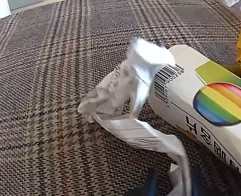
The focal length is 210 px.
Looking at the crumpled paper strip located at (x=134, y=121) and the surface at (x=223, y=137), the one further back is the crumpled paper strip located at (x=134, y=121).
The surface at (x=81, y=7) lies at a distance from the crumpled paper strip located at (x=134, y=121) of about 262 mm.
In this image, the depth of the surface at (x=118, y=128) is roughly 114 mm.
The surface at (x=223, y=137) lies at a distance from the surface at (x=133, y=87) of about 53 mm.
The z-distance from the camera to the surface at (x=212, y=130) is 95 mm.
